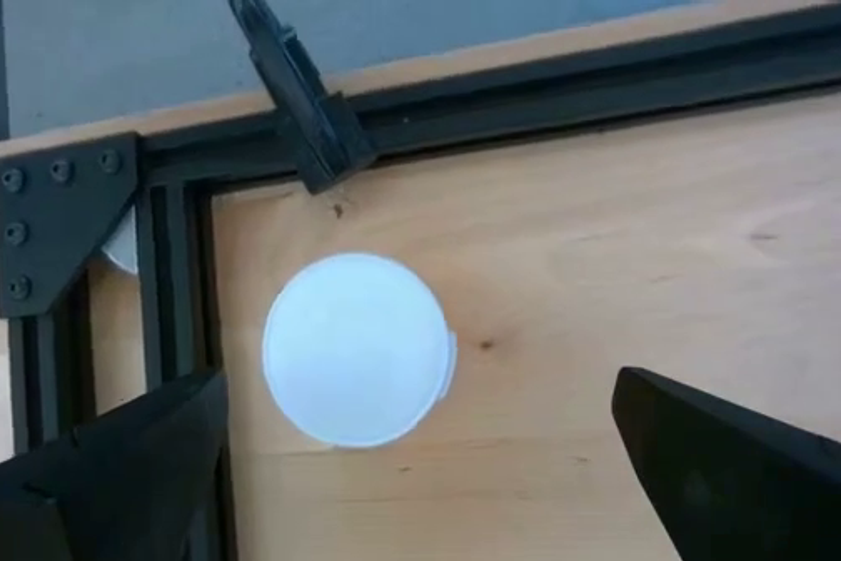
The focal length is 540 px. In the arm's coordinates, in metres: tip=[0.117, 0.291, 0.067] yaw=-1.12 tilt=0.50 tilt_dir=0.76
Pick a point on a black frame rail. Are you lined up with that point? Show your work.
Black frame rail: at (810, 50)
Going straight down, the gripper lands at: (422, 397)
Offset right in the image ~ 0.114 m
Offset up in the image ~ 0.100 m
Image right, in the arm's axes = (cos(yaw), sin(yaw)) = (cos(-1.12), sin(-1.12)) = (0.436, -0.900)
Image up, in the arm's axes = (-sin(yaw), cos(yaw)) = (0.900, 0.436)
Move = offset right * image right + offset up * image up = 0.114 * (0.436, -0.900) + 0.100 * (0.900, 0.436) = (0.140, -0.059) m
Target = tip + move = (0.117, 0.291) + (0.140, -0.059) = (0.257, 0.232) m
Length of the move = sqrt(0.140**2 + (-0.059)**2) = 0.152 m
Lined up (within 0.02 m)? 0.152 >= 0.02, so no
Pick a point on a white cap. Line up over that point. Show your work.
White cap: at (357, 336)
Going straight down, the gripper lands at: (422, 397)
Offset right in the image ~ -0.014 m
Offset up in the image ~ 0.014 m
Image right, in the arm's axes = (cos(yaw), sin(yaw)) = (cos(-1.12), sin(-1.12)) = (0.436, -0.900)
Image up, in the arm's axes = (-sin(yaw), cos(yaw)) = (0.900, 0.436)
Move = offset right * image right + offset up * image up = -0.014 * (0.436, -0.900) + 0.014 * (0.900, 0.436) = (0.006, 0.019) m
Target = tip + move = (0.117, 0.291) + (0.006, 0.019) = (0.123, 0.310) m
Length of the move = sqrt(0.006**2 + 0.019**2) = 0.01992 m
Lined up to begin with (within 0.02 m)? 0.01992 < 0.02, so yes
